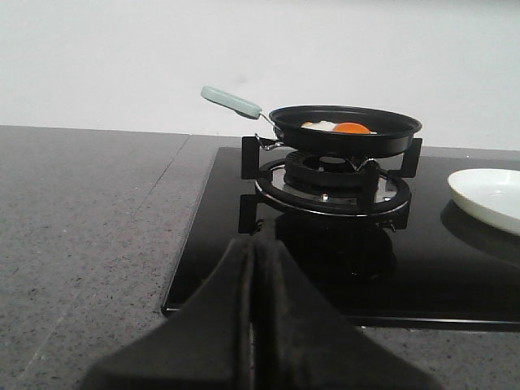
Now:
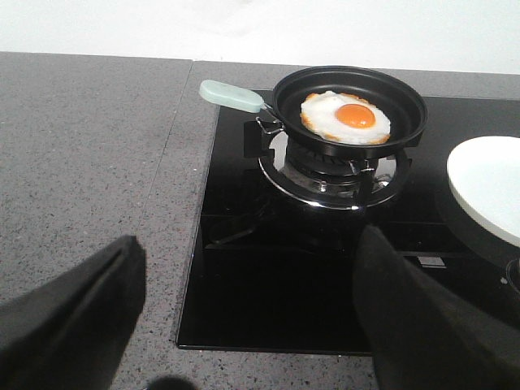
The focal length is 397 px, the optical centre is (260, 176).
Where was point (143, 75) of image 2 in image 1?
[141, 140]
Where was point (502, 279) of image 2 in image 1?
out of view
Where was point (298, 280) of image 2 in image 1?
[306, 265]
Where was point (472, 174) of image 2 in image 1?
[474, 195]
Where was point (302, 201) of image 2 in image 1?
[303, 211]
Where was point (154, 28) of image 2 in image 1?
[156, 104]
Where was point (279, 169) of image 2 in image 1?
[277, 187]
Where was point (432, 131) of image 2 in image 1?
[426, 175]
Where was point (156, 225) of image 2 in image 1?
[145, 226]
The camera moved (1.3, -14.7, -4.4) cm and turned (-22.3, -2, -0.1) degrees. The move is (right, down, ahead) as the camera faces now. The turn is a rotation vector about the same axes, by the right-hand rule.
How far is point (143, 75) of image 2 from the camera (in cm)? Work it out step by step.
Same point in image 1: (141, 140)
Lens distortion: small
With the camera's turn undone = (141, 140) rotated by (22.3, 2, 0.1) degrees = (143, -29)
Disparity in y = -29 - 75 = -104 px
Pixels from centre = -29 - 176 = -205 px
Depth = (focal length · move down - pixels from centre · move ahead) / disparity = (397 · (-14.7) - (-205) · (-4.4)) / (-104) = (-5835.9 - 902) / (-104) = -6737.9 / (-104) = 64.8 cm
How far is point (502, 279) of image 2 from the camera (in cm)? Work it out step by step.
Same point in image 1: out of view, so can't triangulate
Depth by eye ≈ 36.5 cm
